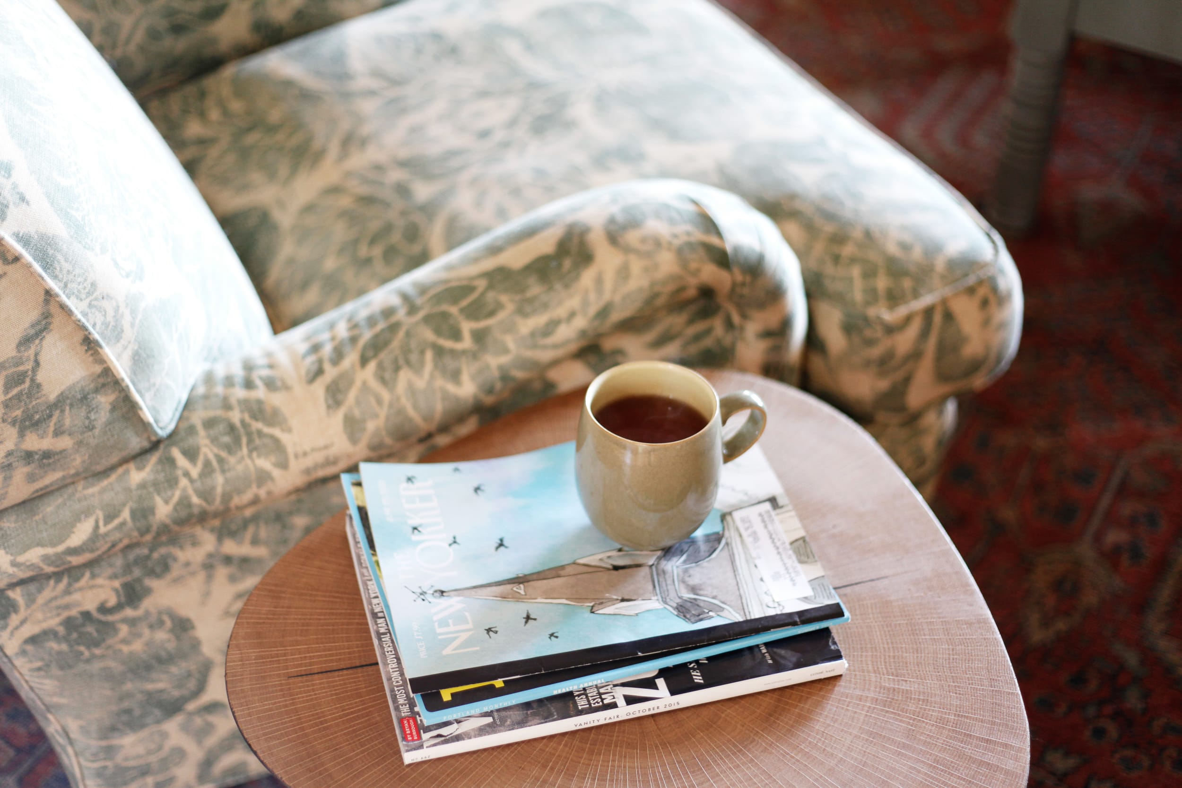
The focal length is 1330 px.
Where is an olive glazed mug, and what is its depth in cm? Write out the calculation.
Position in the image: (657, 470)
Endpoints: (601, 529), (709, 385)
Size in the image = √((709 − 601)² + (529 − 385)²) = 180 px
Real size ≈ 10.6 cm
Depth = focal length × real size / size in the image = 1330 × 10.6 / 180 = 78.3 cm
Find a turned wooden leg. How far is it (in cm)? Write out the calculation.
Position in the image: (1026, 138)
Endpoints: (1007, 233), (1043, 51)
Size in the image = √((1043 − 1007)² + (233 − 51)²) = 186 px
Real size ≈ 24.2 cm
Depth = focal length × real size / size in the image = 1330 × 24.2 / 186 = 173.0 cm
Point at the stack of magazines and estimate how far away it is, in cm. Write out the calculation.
Position in the image: (572, 599)
Endpoints: (363, 595), (845, 613)
Size in the image = √((845 − 363)² + (613 − 595)²) = 482 px
Real size ≈ 28.2 cm
Depth = focal length × real size / size in the image = 1330 × 28.2 / 482 = 77.8 cm
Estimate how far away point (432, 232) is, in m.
1.199
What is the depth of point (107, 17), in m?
1.364
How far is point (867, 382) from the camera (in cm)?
112.9
